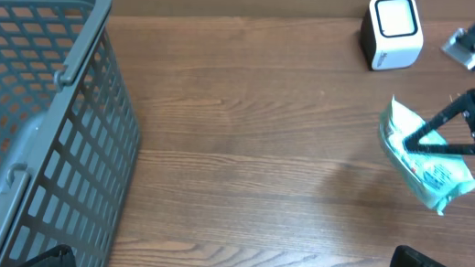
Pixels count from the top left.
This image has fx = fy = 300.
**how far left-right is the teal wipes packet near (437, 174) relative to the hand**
right: 224 mm

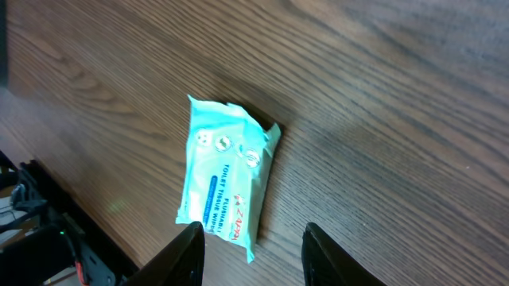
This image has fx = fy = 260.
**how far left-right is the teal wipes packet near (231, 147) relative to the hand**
left: 16 mm

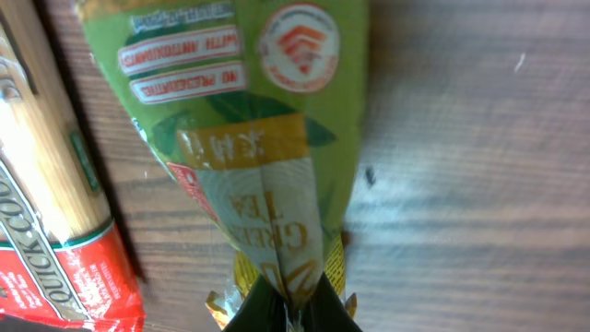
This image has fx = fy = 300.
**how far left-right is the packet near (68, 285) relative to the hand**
left: 103 mm

